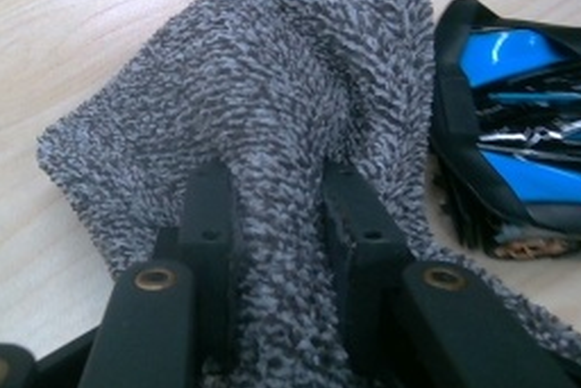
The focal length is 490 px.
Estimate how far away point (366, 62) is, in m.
0.095
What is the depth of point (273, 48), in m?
0.098
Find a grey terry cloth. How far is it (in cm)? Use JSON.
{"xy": [278, 82], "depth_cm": 9.6}
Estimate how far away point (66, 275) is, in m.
0.140
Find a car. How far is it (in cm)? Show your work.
Position in the image: (568, 125)
Edge pixels: (567, 28), (567, 255)
Size in pixels = 255 - 28 = 227 px
Actual size ≈ 6.5 cm
Depth = focal length · actual size / size in pixels = 490 · 6.5 / 227 = 14.0 cm
